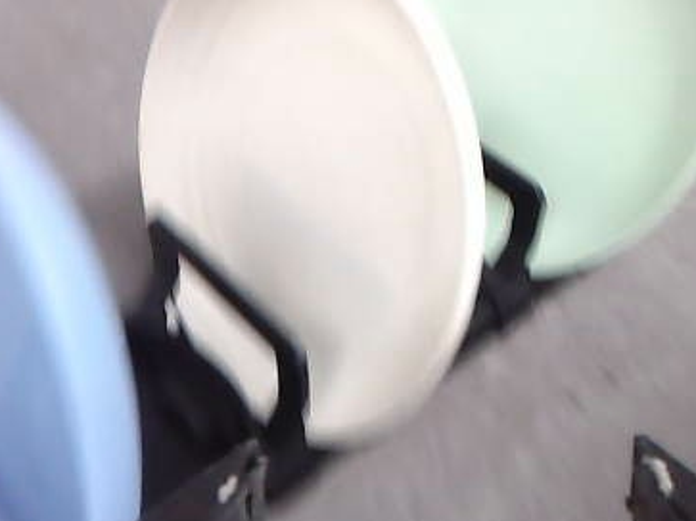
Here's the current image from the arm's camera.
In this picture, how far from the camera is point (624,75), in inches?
Approximately 16.8in
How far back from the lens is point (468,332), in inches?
Approximately 16.6in
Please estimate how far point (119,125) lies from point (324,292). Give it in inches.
Approximately 9.2in
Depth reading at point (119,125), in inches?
Approximately 21.9in
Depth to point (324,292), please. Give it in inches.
Approximately 15.2in
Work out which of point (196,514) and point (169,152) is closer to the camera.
Point (196,514)
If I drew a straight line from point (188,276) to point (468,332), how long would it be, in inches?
Approximately 5.3in
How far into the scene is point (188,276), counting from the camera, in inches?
Approximately 16.5in
